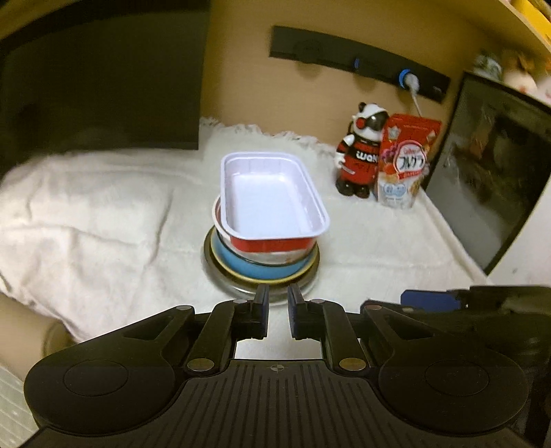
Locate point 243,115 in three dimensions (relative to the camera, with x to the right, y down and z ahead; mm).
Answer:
(-89, -297, 629)

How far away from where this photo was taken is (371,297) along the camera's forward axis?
0.405 m

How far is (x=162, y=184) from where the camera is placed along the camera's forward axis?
509 mm

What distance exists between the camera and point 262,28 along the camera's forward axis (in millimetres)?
484

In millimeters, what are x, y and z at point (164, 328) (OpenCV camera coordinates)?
(-37, 33, 74)

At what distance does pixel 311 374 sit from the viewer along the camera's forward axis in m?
0.057

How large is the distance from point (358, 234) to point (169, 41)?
0.584m

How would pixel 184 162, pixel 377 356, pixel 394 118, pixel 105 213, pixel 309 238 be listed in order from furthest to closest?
pixel 184 162 → pixel 394 118 → pixel 105 213 → pixel 309 238 → pixel 377 356

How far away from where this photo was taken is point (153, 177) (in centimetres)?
51.6

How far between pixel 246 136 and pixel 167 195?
0.264m

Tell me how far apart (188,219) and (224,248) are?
0.679ft

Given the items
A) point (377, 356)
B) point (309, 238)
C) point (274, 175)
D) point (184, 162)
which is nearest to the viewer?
point (377, 356)

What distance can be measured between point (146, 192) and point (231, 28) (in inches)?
17.43

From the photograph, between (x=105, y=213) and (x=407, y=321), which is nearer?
(x=407, y=321)

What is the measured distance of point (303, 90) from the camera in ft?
1.939

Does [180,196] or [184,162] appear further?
[184,162]

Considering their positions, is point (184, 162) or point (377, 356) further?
point (184, 162)

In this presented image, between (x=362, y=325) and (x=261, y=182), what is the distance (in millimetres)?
296

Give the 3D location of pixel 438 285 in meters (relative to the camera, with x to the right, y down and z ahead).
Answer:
(0.328, 0.116, 0.442)

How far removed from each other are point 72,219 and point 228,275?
37.3cm

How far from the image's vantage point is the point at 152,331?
0.244 ft

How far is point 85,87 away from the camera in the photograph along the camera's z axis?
1.385 ft

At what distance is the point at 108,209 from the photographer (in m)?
0.437
